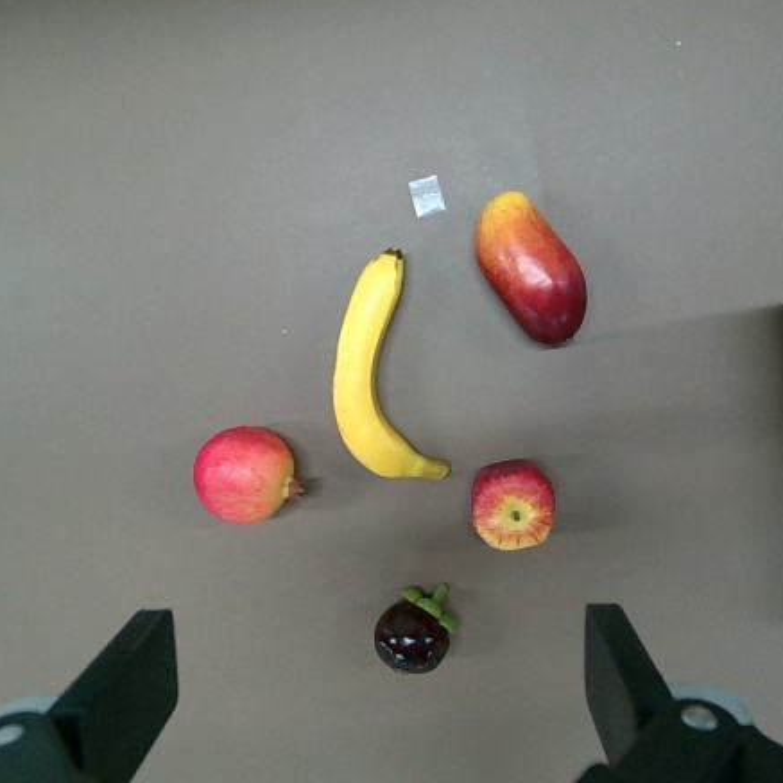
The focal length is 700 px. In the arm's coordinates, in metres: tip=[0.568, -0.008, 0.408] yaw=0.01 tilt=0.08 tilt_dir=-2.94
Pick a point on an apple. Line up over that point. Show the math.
Apple: at (513, 495)
Spot straight below the gripper: (457, 383)
Gap right in the picture ≈ 0.043 m
Gap up in the picture ≈ -0.077 m
Picture right, in the arm's axes = (cos(yaw), sin(yaw)) = (cos(0.01), sin(0.01)) = (1.000, 0.010)
Picture up, in the arm's axes = (-sin(yaw), cos(yaw)) = (-0.010, 1.000)
Move = gap right · picture right + gap up · picture up = 0.043 · (1.000, 0.010) + (-0.077) · (-0.010, 1.000) = (0.044, -0.077) m
Goal = tip + move = (0.568, -0.008) + (0.044, -0.077) = (0.612, -0.085) m
Distance to move = √(0.044² + (-0.077)²) = 0.089 m
Lined up already (within 0.02 m)? 0.089 ≥ 0.02, so no
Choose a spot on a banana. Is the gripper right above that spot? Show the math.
Banana: at (369, 434)
Spot straight below the gripper: (457, 383)
Gap right in the picture ≈ -0.068 m
Gap up in the picture ≈ -0.036 m
Picture right, in the arm's axes = (cos(yaw), sin(yaw)) = (cos(0.01), sin(0.01)) = (1.000, 0.010)
Picture up, in the arm's axes = (-sin(yaw), cos(yaw)) = (-0.010, 1.000)
Move = gap right · picture right + gap up · picture up = -0.068 · (1.000, 0.010) + (-0.036) · (-0.010, 1.000) = (-0.068, -0.037) m
Goal = tip + move = (0.568, -0.008) + (-0.068, -0.037) = (0.500, -0.045) m
Distance to move = √((-0.068)² + (-0.037)²) = 0.077 m
Lined up (within 0.02 m)? 0.077 ≥ 0.02, so no
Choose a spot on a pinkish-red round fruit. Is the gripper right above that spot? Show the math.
Pinkish-red round fruit: at (246, 468)
Spot straight below the gripper: (457, 383)
Gap right in the picture ≈ -0.159 m
Gap up in the picture ≈ -0.055 m
Picture right, in the arm's axes = (cos(yaw), sin(yaw)) = (cos(0.01), sin(0.01)) = (1.000, 0.010)
Picture up, in the arm's axes = (-sin(yaw), cos(yaw)) = (-0.010, 1.000)
Move = gap right · picture right + gap up · picture up = -0.159 · (1.000, 0.010) + (-0.055) · (-0.010, 1.000) = (-0.158, -0.057) m
Goal = tip + move = (0.568, -0.008) + (-0.158, -0.057) = (0.410, -0.065) m
Distance to move = √((-0.158)² + (-0.057)²) = 0.168 m
Lined up (within 0.02 m)? 0.168 ≥ 0.02, so no
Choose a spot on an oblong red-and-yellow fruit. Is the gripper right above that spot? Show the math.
Oblong red-and-yellow fruit: at (527, 264)
Spot straight below the gripper: (457, 383)
Gap right in the picture ≈ 0.056 m
Gap up in the picture ≈ 0.094 m
Picture right, in the arm's axes = (cos(yaw), sin(yaw)) = (cos(0.01), sin(0.01)) = (1.000, 0.010)
Picture up, in the arm's axes = (-sin(yaw), cos(yaw)) = (-0.010, 1.000)
Move = gap right · picture right + gap up · picture up = 0.056 · (1.000, 0.010) + 0.094 · (-0.010, 1.000) = (0.055, 0.095) m
Goal = tip + move = (0.568, -0.008) + (0.055, 0.095) = (0.623, 0.087) m
Distance to move = √(0.055² + 0.095²) = 0.110 m
Lined up (within 0.02 m)? 0.110 ≥ 0.02, so no
